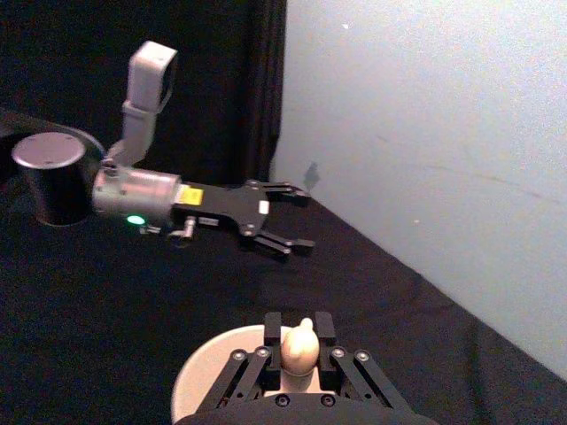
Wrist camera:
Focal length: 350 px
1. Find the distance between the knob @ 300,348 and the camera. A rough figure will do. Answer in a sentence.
The camera is 14 cm from the knob @ 300,348.
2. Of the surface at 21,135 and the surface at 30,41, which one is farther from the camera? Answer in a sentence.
The surface at 30,41 lies farther out.
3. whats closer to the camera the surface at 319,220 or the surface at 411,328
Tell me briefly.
The surface at 411,328.
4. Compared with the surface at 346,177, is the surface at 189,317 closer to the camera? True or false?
True
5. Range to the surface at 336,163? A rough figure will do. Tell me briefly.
Somewhere near 74 cm.
